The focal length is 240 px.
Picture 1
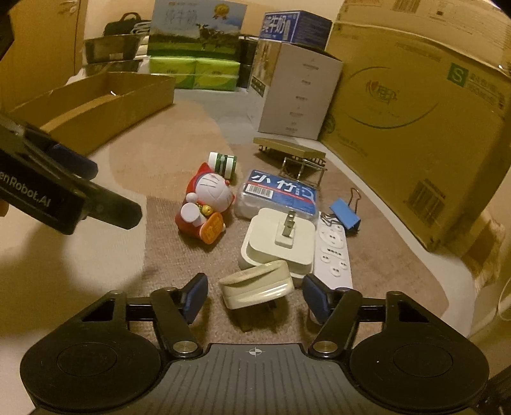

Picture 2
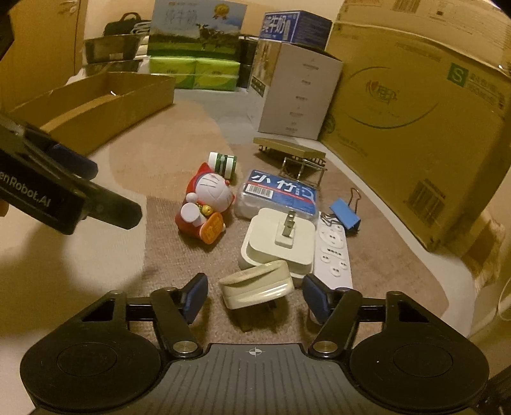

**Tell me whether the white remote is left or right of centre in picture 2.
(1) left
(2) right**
(2) right

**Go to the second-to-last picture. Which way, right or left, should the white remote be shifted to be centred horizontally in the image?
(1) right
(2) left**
(2) left

